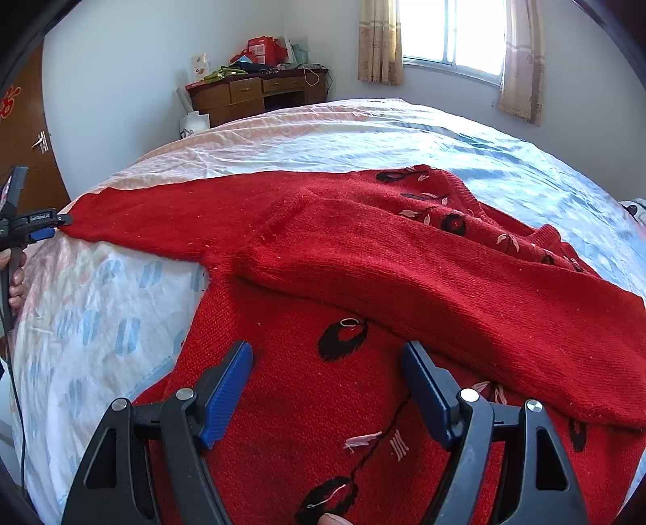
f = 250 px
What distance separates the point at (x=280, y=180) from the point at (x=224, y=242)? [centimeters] Around 10.8 cm.
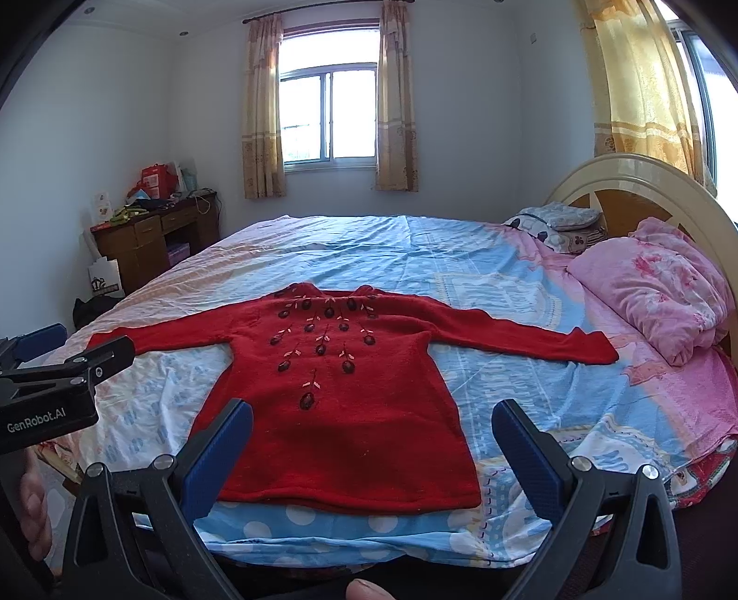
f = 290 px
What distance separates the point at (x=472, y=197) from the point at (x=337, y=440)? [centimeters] Around 230.1 cm.
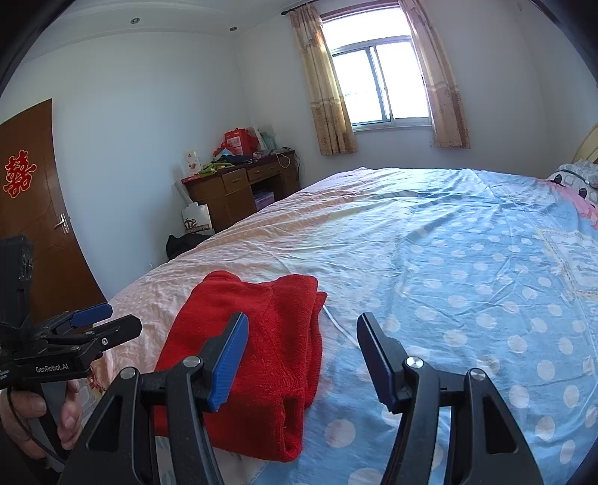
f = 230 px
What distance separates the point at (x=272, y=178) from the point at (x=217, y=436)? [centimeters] Around 238.5 cm.
